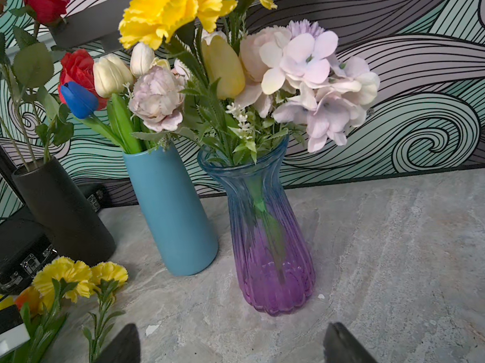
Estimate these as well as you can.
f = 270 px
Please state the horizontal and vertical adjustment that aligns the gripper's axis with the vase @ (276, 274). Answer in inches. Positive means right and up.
(+2.2, -6.0)
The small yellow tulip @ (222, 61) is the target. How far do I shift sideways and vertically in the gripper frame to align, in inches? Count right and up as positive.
(-0.2, +2.9)
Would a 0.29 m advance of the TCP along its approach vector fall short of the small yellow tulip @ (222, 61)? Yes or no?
no
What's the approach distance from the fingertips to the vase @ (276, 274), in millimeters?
189
